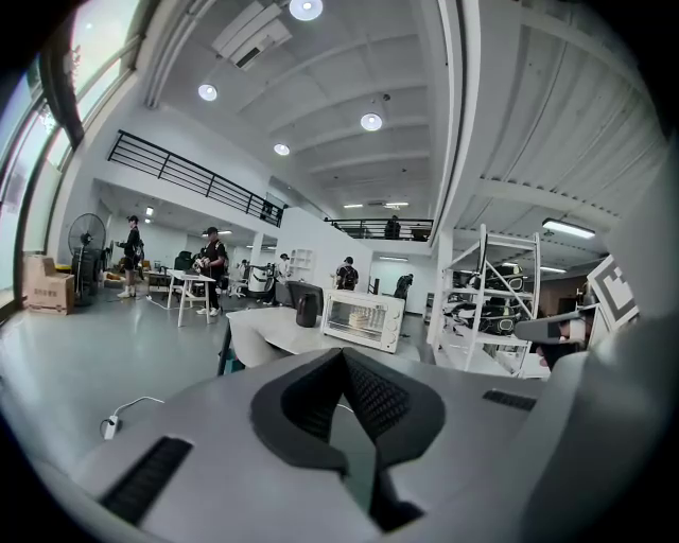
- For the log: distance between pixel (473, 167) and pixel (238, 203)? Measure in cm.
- roughly 565.8 centimeters
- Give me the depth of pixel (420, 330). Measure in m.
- roughly 3.903 meters
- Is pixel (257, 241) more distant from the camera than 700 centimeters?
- no
